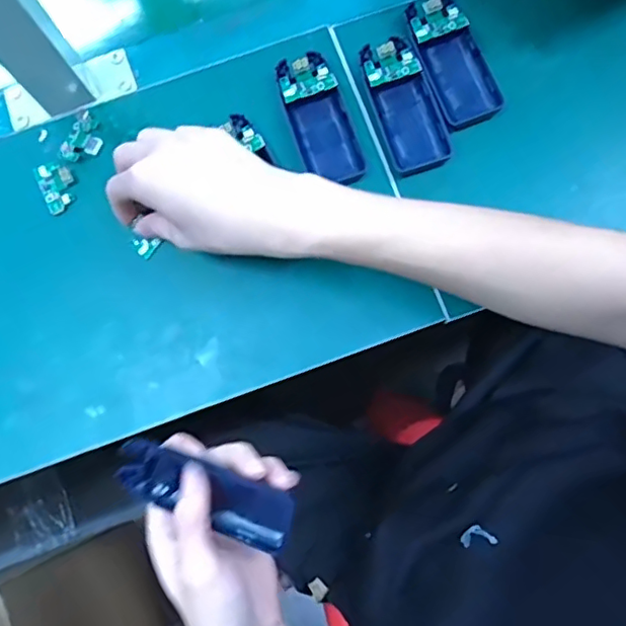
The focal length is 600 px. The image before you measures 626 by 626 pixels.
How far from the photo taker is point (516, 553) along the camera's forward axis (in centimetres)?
44.0

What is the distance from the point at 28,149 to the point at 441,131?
0.32m

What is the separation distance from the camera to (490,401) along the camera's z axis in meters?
0.57

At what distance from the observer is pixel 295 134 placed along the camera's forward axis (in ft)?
1.46

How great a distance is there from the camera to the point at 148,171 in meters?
0.36

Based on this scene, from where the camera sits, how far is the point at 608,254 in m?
0.33

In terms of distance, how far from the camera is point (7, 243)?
0.46 metres

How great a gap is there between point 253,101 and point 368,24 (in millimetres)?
108

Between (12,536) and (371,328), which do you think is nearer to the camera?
(371,328)

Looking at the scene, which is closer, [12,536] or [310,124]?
[310,124]

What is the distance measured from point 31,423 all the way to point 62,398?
28mm

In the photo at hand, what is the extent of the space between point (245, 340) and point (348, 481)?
220 mm

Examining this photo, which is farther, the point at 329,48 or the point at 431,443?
the point at 431,443

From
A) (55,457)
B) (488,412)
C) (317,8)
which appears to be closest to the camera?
(55,457)

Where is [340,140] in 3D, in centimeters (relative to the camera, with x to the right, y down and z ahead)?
(2.1, -12.9, 44.0)

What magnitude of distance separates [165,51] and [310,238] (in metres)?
0.25

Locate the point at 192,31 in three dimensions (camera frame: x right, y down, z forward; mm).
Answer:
(-98, -231, 487)

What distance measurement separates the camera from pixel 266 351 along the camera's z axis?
437mm

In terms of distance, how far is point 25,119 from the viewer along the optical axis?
0.47 meters

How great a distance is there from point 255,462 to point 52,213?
25.6 cm

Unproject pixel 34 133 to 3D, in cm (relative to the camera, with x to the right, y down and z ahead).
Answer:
(-21.5, -13.9, 46.6)

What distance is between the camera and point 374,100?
0.44 metres

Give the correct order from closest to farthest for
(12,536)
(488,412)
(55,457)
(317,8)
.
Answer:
(55,457)
(317,8)
(488,412)
(12,536)
